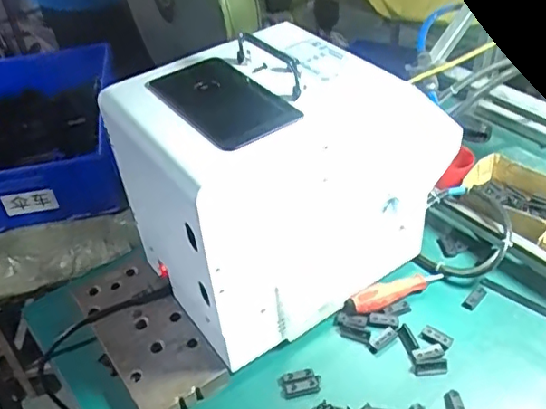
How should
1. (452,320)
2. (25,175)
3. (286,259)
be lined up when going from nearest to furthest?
1. (286,259)
2. (452,320)
3. (25,175)

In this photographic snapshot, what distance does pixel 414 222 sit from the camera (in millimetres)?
710

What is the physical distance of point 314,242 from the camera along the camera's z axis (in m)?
0.641

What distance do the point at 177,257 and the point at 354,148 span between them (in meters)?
0.295

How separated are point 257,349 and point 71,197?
2.348 ft

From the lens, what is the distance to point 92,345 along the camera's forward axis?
0.722 m

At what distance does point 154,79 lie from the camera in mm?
614

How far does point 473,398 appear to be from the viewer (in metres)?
0.618

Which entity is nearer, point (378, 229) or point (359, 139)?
point (359, 139)

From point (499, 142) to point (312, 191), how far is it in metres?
0.513

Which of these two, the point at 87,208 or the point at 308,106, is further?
the point at 87,208

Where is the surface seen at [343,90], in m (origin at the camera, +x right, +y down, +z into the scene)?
(0.073, -0.119, 0.599)

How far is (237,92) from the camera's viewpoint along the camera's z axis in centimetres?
64.2

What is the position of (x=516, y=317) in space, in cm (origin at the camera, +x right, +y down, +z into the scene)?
(29.5, 13.7, 69.8)

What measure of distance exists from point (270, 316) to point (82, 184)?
700 mm

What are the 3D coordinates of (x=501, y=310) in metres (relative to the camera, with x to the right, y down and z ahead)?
(0.280, 0.130, 0.706)

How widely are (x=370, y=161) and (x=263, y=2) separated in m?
0.663

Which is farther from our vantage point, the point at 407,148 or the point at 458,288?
the point at 458,288

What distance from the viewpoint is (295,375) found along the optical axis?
0.658 metres

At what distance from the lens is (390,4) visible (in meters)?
1.399

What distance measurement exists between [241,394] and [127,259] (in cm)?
28.0

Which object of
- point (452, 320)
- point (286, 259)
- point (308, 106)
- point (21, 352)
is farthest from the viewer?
point (21, 352)

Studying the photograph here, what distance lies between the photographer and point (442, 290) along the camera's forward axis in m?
0.743
